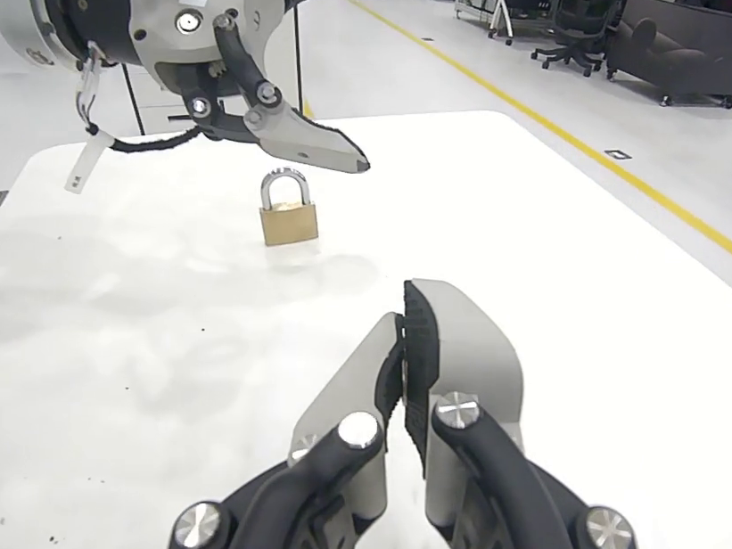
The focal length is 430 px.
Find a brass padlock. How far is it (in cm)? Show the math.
Pixel: (284, 221)
Endpoints: (260, 209), (310, 202)
Apparent span = sqrt((310 - 260)^2 + (209 - 202)^2) = 50 px
Physical span ≈ 4.1 cm
Distance = focal length * physical span / apparent span = 430 * 4.1 / 50 = 35.3 cm
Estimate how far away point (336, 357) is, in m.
0.270
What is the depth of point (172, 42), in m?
0.175
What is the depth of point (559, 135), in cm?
249.5
